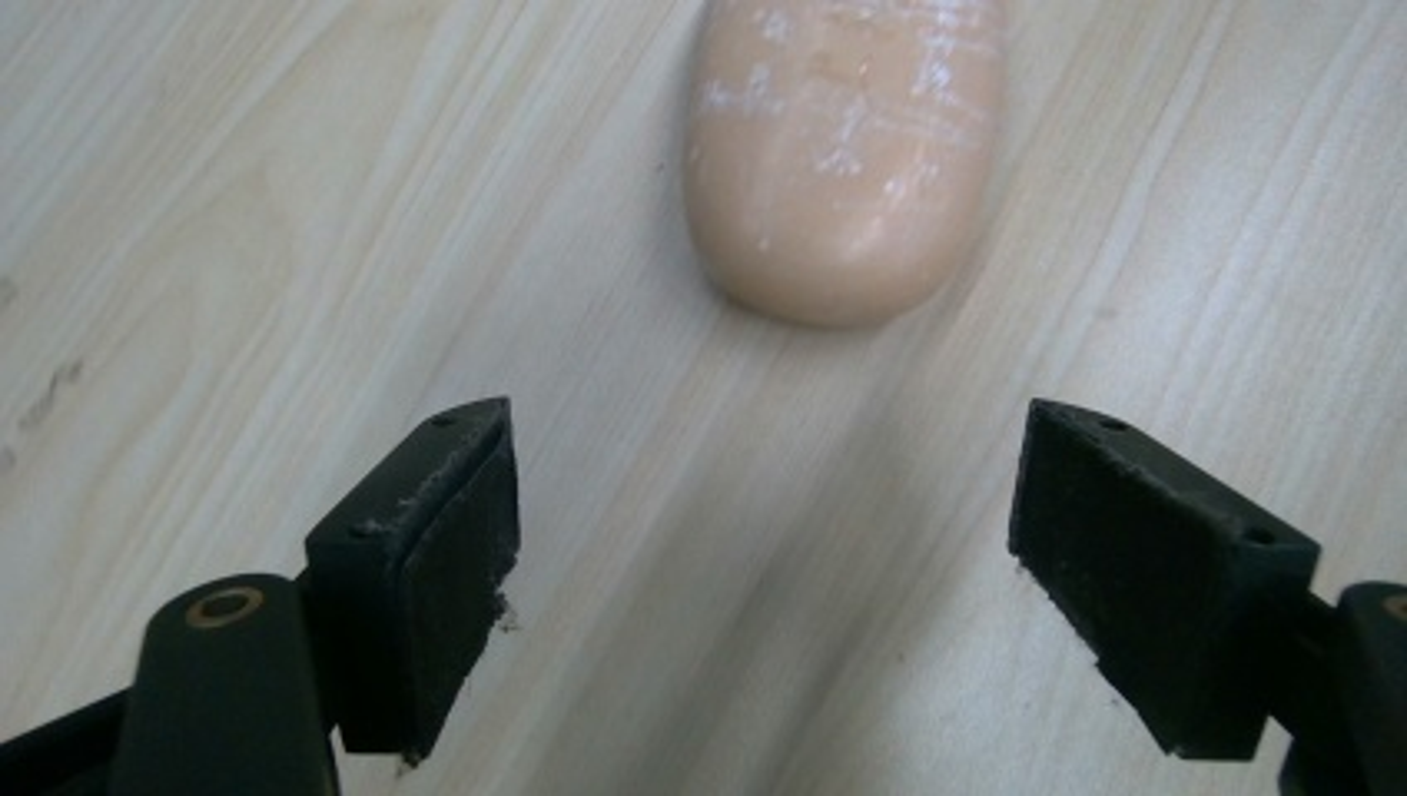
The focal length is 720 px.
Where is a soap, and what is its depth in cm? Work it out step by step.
Position in the image: (847, 150)
Edge pixels: (685, 164), (990, 164)
Span in the image = 990 − 685 = 305 px
Real span ≈ 5.5 cm
Distance from the camera = focal length × real span / span in the image = 720 × 5.5 / 305 = 13.0 cm
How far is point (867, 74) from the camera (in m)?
0.126
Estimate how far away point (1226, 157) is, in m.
0.146
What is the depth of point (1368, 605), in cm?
6.0
